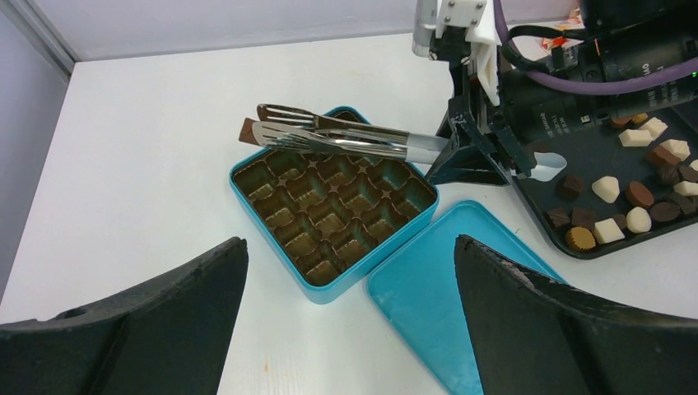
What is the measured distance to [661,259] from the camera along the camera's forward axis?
42.8cm

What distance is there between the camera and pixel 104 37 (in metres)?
0.57

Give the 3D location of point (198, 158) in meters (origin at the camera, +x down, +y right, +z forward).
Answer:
(-0.055, -0.213, 0.485)

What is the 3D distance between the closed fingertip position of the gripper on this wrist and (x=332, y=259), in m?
0.26

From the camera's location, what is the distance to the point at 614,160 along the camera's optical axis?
1.635ft

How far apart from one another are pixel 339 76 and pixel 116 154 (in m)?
0.34

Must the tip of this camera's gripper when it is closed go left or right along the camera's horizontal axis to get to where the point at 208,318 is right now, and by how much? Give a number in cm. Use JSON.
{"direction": "left", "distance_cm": 4.2}

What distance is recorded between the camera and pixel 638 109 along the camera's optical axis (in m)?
0.22

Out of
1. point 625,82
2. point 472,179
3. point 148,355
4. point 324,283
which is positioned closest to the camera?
point 148,355

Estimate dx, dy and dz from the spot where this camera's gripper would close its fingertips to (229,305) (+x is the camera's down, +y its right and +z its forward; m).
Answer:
(0.019, -0.042, -0.024)

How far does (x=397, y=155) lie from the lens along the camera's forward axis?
32.6 cm

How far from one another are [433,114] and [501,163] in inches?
10.47

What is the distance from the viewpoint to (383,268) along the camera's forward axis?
0.41 meters

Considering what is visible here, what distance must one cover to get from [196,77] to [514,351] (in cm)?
59.9

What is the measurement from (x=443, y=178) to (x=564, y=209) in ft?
0.73

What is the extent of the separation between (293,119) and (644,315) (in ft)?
0.98

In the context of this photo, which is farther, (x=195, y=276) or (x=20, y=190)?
(x=20, y=190)

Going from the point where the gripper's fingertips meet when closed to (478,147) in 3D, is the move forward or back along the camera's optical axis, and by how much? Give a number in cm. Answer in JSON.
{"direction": "forward", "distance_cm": 11.3}

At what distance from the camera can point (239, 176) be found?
0.41 metres

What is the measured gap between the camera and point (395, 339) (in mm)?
376

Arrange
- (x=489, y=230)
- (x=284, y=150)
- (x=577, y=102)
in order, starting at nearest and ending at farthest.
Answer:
1. (x=577, y=102)
2. (x=284, y=150)
3. (x=489, y=230)

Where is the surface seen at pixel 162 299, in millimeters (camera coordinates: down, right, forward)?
(24, -45, 84)

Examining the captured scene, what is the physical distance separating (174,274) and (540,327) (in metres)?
0.10

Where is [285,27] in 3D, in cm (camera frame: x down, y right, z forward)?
(-29.5, -12.0, 61.0)

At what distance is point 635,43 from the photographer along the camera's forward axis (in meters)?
0.20

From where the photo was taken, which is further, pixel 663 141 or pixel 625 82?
pixel 663 141
